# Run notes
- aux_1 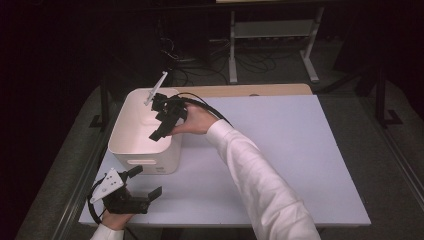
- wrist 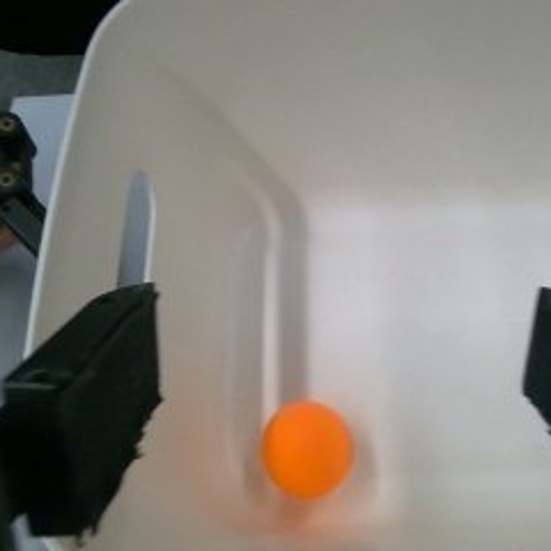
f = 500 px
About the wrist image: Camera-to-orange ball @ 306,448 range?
21.4 cm

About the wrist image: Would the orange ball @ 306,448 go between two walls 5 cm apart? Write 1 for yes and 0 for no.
1

